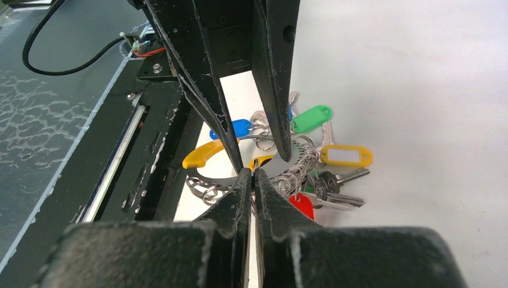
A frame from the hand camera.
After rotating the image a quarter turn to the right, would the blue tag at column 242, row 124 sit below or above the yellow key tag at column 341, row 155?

Above

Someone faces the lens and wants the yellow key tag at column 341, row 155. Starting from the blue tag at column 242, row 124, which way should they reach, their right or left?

Left

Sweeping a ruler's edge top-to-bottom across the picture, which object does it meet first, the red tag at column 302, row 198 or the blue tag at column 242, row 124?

The blue tag

